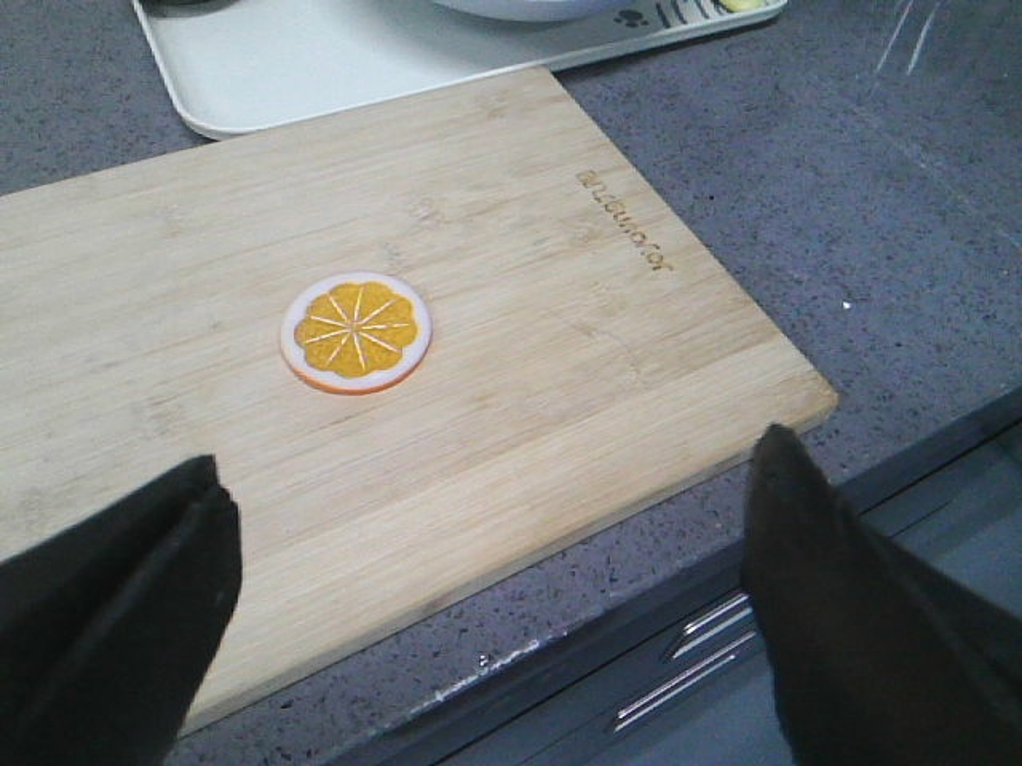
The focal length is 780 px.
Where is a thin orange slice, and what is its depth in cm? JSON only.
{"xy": [356, 334], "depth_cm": 30.2}
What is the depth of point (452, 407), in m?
0.29
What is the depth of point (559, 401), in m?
0.29
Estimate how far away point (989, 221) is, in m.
0.39
